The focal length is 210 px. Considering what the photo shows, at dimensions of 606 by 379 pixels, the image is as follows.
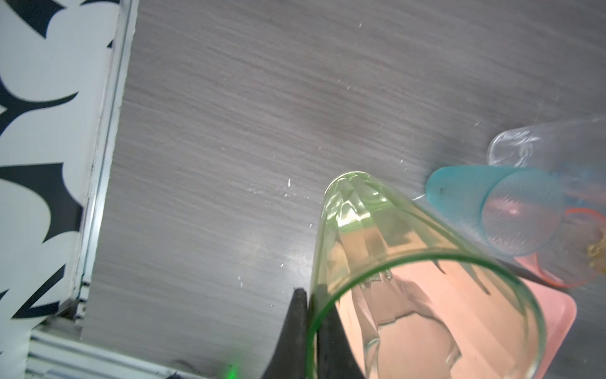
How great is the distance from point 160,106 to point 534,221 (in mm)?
439

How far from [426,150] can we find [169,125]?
0.360m

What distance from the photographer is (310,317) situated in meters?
0.077

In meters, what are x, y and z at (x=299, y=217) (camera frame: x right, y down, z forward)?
(-0.016, 0.050, 0.310)

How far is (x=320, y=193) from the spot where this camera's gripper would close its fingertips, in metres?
0.214

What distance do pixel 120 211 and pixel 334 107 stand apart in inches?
13.32

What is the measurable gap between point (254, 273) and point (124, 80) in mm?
308

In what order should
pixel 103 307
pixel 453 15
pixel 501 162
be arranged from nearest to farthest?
1. pixel 453 15
2. pixel 501 162
3. pixel 103 307

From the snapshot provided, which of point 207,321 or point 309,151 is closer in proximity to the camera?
point 309,151

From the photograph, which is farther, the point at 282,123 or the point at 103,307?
the point at 103,307

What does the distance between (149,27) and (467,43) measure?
16.35 inches

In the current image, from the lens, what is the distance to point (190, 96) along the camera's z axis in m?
0.284

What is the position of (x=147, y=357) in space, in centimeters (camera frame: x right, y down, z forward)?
(-26.5, 26.7, 34.2)

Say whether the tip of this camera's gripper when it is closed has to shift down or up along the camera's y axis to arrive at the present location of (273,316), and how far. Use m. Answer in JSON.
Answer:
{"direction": "down", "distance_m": 0.150}

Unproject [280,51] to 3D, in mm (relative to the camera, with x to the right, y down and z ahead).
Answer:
(-40, -159, 277)

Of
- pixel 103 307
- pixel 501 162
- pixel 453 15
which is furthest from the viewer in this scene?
pixel 103 307

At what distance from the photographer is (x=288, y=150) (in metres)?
0.296

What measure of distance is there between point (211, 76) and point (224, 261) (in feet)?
0.809

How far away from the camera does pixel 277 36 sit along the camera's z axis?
0.274 m

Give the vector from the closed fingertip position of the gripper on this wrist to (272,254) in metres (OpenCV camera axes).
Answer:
(-0.056, 0.052, 0.224)

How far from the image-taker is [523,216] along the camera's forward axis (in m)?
0.194

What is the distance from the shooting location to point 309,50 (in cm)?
27.7

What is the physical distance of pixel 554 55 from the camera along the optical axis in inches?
11.15

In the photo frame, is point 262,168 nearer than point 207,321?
Yes

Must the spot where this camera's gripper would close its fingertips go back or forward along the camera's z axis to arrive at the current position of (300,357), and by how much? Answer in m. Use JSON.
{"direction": "back", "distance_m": 0.035}

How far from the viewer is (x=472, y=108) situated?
0.956 feet

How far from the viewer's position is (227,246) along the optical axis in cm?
31.6
